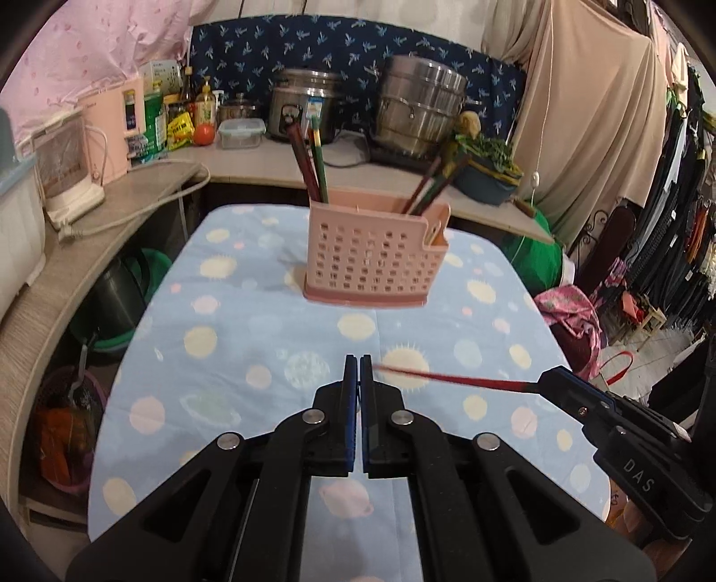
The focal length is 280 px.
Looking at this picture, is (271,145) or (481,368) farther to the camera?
(271,145)

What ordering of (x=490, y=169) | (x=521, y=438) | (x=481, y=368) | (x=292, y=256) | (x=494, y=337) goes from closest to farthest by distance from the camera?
(x=521, y=438)
(x=481, y=368)
(x=494, y=337)
(x=292, y=256)
(x=490, y=169)

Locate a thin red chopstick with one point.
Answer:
[452, 378]

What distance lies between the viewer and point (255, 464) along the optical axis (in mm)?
62

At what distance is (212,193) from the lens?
672mm

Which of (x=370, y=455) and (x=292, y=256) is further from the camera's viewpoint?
(x=292, y=256)

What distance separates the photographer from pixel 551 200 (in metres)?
1.09

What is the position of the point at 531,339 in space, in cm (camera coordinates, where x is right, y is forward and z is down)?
(30.1, 40.8, 8.5)

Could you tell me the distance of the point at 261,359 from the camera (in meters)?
0.30

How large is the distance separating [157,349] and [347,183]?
535mm

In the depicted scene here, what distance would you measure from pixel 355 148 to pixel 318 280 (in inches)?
27.78

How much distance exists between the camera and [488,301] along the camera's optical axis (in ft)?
1.50

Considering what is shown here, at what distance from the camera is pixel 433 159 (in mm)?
812

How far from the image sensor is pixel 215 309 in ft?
1.10

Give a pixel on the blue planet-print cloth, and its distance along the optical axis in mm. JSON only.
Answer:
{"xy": [251, 313], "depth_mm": 347}

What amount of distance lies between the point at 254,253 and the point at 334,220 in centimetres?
20.1

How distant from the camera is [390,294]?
0.39 meters

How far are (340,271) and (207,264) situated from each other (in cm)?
22.6

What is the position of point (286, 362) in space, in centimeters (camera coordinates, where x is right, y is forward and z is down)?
(-8.4, 30.6, 8.4)
